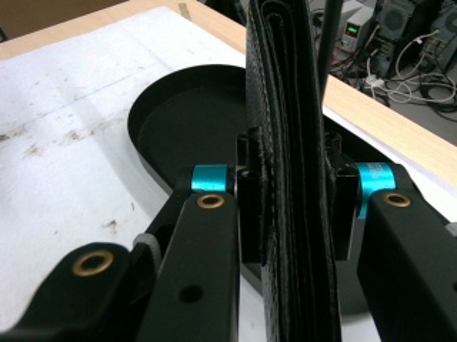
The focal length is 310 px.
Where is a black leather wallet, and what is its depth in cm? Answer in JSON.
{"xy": [283, 93], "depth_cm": 8.6}
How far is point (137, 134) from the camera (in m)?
0.311
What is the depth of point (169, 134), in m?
0.315
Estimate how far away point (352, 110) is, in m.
0.368
